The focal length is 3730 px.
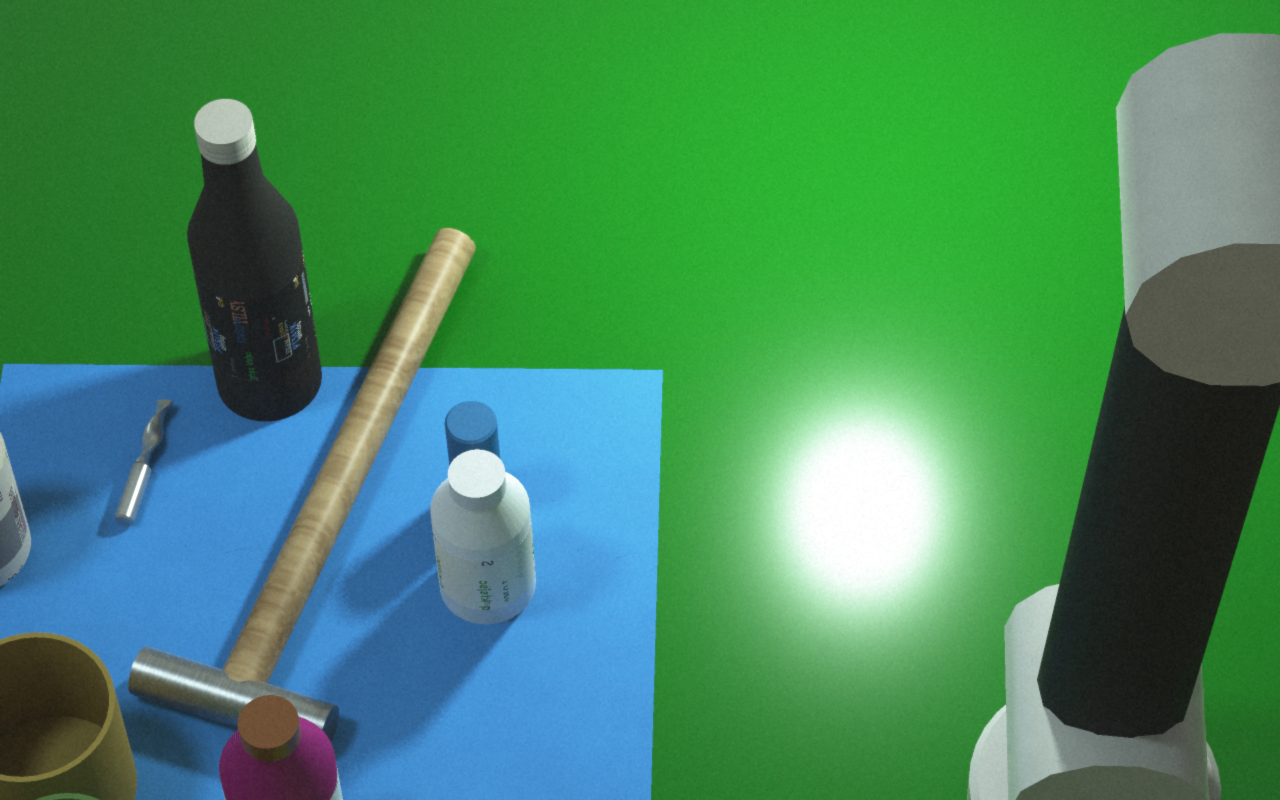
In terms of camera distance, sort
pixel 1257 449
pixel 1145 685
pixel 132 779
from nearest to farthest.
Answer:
pixel 1257 449
pixel 1145 685
pixel 132 779

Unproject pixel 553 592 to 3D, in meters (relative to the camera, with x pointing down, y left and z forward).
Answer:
(0.105, 0.047, 2.029)

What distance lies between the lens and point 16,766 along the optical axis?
6.462 feet

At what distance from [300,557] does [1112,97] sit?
1.875 ft

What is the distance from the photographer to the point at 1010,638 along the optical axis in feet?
6.172

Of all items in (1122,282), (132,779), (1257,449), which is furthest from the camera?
(1122,282)

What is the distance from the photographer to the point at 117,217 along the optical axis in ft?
7.157

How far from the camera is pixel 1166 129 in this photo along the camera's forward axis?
150.0 cm

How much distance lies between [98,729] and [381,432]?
230 millimetres

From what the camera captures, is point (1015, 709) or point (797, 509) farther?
point (797, 509)

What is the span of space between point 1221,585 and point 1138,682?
0.073 metres

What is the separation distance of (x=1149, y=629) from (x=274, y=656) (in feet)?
1.666

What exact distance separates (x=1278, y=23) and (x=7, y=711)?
86.5cm

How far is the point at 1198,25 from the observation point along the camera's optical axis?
2.248 metres

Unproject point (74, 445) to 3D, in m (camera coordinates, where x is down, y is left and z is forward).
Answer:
(0.025, 0.317, 2.090)

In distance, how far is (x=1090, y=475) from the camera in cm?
167.7

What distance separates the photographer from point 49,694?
1.967 meters

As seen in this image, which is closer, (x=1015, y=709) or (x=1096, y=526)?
(x=1096, y=526)

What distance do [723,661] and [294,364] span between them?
29.2 cm

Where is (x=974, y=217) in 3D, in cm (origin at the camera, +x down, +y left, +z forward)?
(-10.6, -19.4, 216.9)

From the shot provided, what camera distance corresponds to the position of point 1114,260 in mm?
2149

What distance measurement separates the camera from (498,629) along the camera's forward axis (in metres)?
2.016

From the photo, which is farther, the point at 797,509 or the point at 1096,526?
the point at 797,509
